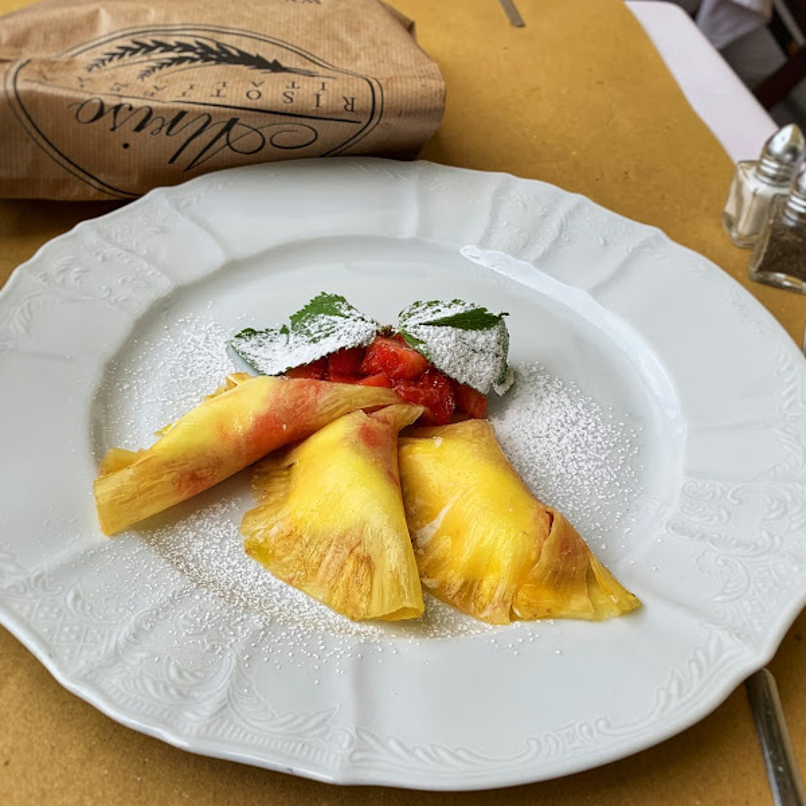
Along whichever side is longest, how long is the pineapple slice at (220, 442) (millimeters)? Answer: 116 mm
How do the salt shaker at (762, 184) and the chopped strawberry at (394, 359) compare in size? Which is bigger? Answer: the salt shaker
